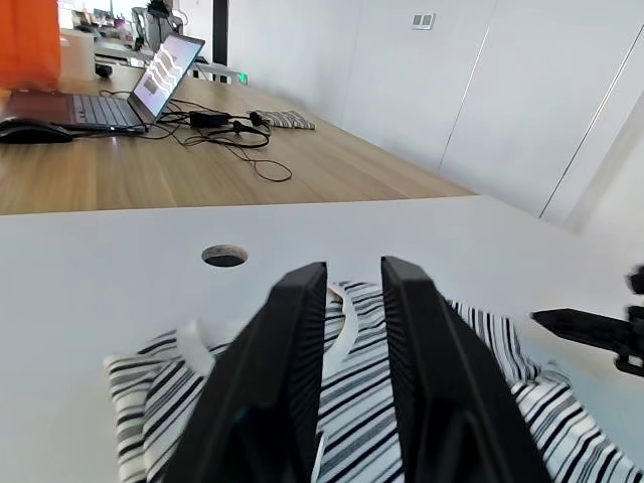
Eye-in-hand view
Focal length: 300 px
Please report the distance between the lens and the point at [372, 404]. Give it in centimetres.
21.7 cm
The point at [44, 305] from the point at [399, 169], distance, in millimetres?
900 mm
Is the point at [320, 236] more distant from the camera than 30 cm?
Yes
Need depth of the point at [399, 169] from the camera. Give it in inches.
37.9 in
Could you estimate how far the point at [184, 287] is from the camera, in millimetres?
302 mm
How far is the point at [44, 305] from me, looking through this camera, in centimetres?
24.9 cm
